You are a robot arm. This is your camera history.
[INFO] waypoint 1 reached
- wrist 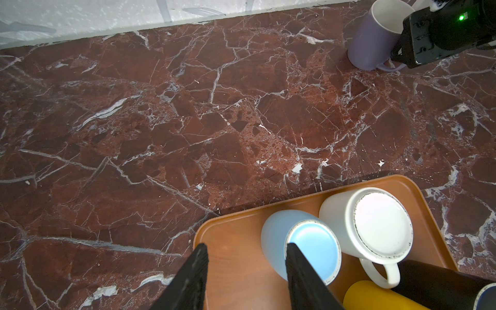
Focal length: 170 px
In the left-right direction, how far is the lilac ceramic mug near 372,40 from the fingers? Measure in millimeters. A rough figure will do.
right by 241 mm
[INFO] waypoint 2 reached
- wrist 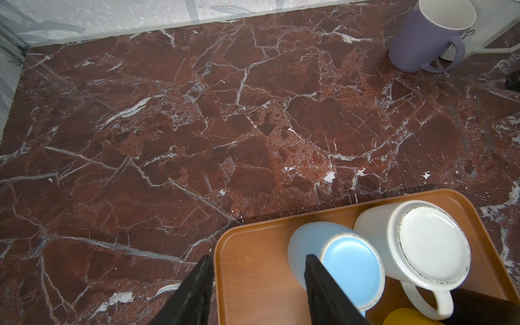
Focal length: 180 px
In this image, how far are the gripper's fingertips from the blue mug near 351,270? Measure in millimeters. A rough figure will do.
111 mm
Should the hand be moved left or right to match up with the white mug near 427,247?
right
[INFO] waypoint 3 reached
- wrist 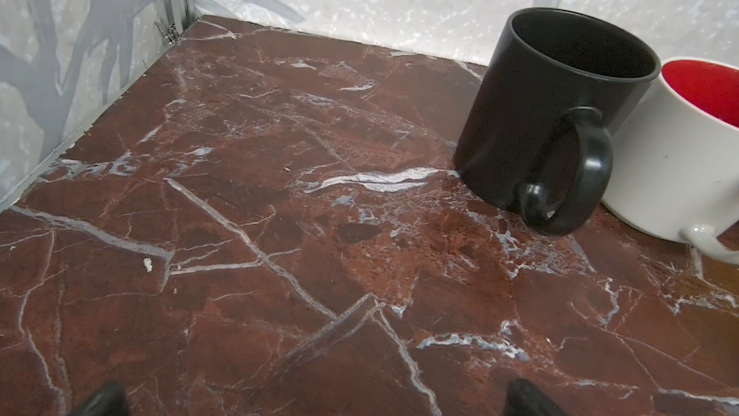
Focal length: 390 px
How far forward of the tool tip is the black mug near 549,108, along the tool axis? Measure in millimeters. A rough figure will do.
142 mm
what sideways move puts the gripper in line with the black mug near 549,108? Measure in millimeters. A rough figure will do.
right by 129 mm
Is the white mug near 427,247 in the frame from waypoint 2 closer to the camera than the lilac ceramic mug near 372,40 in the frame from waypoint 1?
yep
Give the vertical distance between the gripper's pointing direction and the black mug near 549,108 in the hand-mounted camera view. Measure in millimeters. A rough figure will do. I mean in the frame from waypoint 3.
up by 28 mm
